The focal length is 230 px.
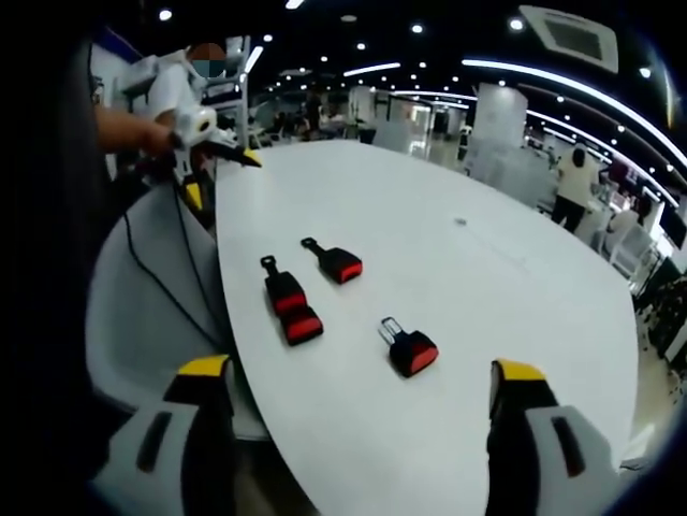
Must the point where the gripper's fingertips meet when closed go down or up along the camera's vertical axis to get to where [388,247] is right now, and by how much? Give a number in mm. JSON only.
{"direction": "up", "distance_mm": 93}

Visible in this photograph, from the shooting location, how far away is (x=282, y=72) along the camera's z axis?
400.5 centimetres

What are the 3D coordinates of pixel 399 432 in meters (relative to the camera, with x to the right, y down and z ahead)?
(0.053, 0.182, 0.191)

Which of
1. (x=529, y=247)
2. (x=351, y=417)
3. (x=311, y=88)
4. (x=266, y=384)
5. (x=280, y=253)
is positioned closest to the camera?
(x=351, y=417)

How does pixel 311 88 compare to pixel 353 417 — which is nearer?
pixel 353 417

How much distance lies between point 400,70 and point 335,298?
678.4 cm

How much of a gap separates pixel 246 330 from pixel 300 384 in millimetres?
113

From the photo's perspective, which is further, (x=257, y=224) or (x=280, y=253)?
(x=257, y=224)

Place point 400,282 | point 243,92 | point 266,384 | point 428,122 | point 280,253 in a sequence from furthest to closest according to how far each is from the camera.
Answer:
point 428,122
point 243,92
point 280,253
point 400,282
point 266,384

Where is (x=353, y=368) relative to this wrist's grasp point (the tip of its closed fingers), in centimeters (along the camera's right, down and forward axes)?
(0.0, 6.6, 13.1)

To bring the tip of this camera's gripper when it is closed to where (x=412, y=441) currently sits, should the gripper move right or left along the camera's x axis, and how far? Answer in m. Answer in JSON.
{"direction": "right", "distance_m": 0.062}

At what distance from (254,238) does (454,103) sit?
5.917m

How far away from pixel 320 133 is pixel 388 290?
17.381 ft

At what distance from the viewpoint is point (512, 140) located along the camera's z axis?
3.012 metres

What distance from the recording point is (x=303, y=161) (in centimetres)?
110.2

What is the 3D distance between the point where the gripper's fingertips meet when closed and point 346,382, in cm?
13.9

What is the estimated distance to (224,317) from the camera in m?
0.335

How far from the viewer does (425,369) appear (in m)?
0.255

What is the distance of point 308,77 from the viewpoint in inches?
171.69

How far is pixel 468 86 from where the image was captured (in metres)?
3.595

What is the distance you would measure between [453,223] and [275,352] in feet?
1.804

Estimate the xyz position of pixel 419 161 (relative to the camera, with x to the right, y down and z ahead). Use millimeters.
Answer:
(419, -617, 1245)

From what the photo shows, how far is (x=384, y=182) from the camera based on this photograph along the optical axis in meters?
0.831

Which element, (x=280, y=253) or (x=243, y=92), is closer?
(x=280, y=253)

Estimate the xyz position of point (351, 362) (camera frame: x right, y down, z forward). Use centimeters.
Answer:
(0.1, 12.3, 26.2)

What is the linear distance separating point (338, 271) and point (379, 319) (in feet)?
0.330

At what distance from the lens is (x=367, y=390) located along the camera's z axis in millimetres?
233
